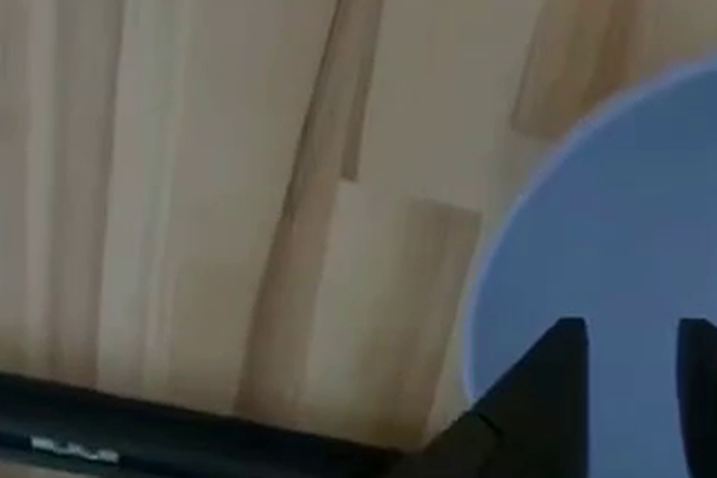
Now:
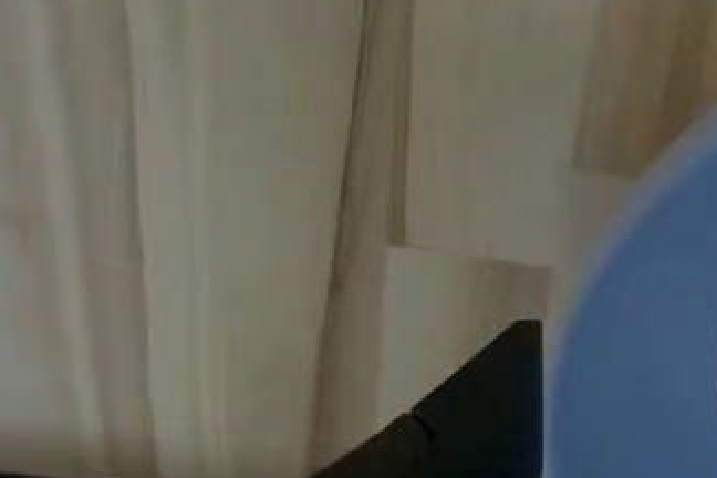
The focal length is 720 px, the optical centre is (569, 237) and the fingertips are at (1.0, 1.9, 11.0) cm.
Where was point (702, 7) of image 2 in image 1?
[629, 6]
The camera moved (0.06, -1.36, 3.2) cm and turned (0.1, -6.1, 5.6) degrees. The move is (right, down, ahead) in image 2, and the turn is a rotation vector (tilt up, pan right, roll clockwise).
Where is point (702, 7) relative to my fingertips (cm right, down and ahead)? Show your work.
Same point in image 1: (629, 6)
Lens distortion: small, but there's too little parallax to triangulate reliably
Depth by eye: about 16.6 cm
Right of the camera = (x - centre x) * depth / focal length = (702 - 569) * 16.6 / 720 = 3.1 cm
Down from the camera = (y - centre y) * depth / focal length = (7 - 237) * 16.6 / 720 = -5.3 cm
From the fingertips = (right, down, depth) - fingertips = (3.1, -5.3, 16.6) - (1.0, 1.9, 11.0) = (2.1, -7.2, 5.6) cm
Between the fingers? no
